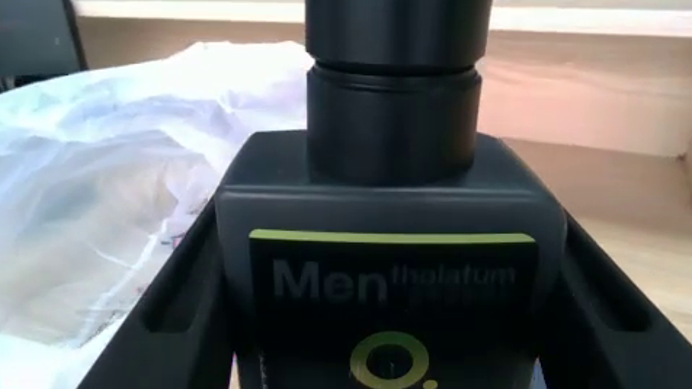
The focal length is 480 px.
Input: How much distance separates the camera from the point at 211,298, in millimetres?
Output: Around 83mm.
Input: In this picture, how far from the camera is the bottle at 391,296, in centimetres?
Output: Depth: 8cm.
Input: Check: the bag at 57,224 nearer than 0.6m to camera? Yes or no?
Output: Yes
